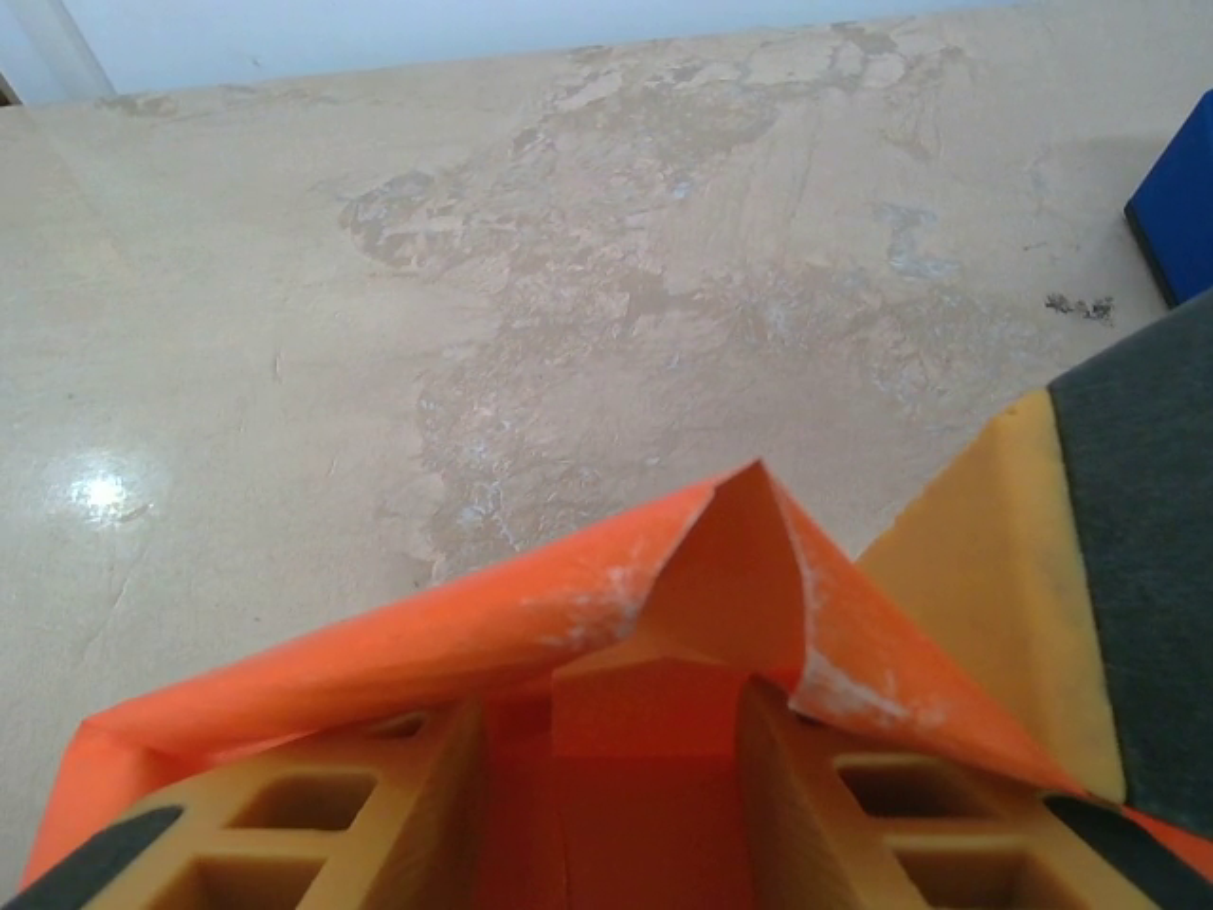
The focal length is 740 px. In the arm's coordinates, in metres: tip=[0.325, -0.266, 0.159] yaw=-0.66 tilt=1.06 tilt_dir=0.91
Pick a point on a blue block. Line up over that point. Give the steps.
Blue block: pixel (1168, 213)
Going straight down, the gripper lands at: (605, 719)
Offset right in the picture ≈ 0.258 m
Offset up in the picture ≈ 0.257 m
Picture right, in the arm's axes = (cos(yaw), sin(yaw)) = (cos(-0.66), sin(-0.66)) = (0.790, -0.613)
Picture up, in the arm's axes = (-sin(yaw), cos(yaw)) = (0.613, 0.790)
Move = offset right · picture right + offset up · picture up = 0.258 · (0.790, -0.613) + 0.257 · (0.613, 0.790) = (0.361, 0.045) m
New position = tip + move = (0.325, -0.266) + (0.361, 0.045) = (0.686, -0.221) m
Distance to move = √(0.361² + 0.045²) = 0.364 m
Lined up before the move (within 0.02 m)? 0.364 ≥ 0.02, so no
